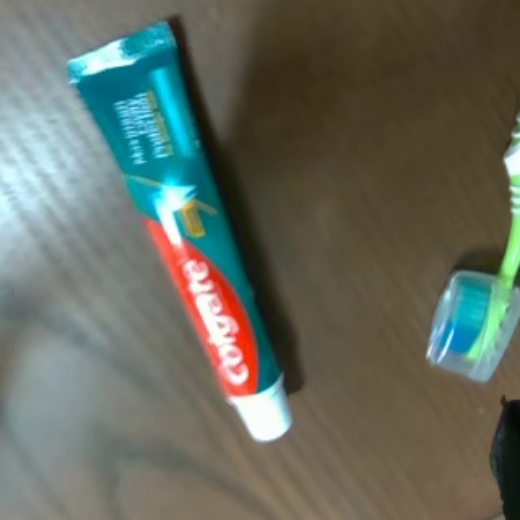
Left/right direction to push the toothpaste at pixel 127,77 to the green toothbrush at pixel 480,303: right.
Gripper direction (vertical, image) to get away from the toothpaste at pixel 127,77: down.
Vertical direction in the photo, the green toothbrush at pixel 480,303 to the toothpaste at pixel 127,77: up.
